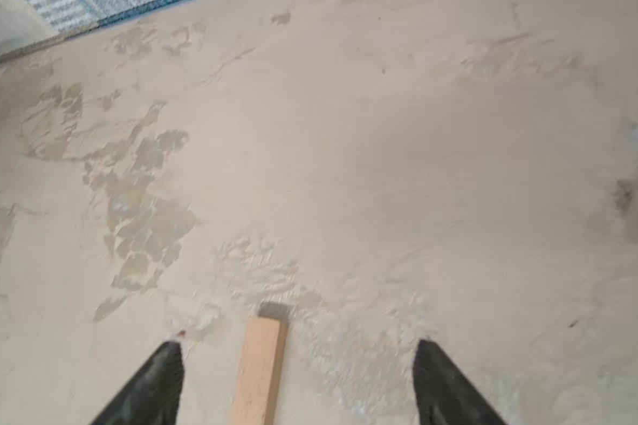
For alignment with the plain pale plank at pixel (252, 418), would you move the gripper left or right?
A. left B. right
A

how far till the fingertips are even with the plain pale plank at pixel (252, 418)
A. 4 cm B. 8 cm
B

Using the camera on the wrist, should the hand be nudged up or down to point right at the plain pale plank at pixel (252, 418)?
A. up B. down
B

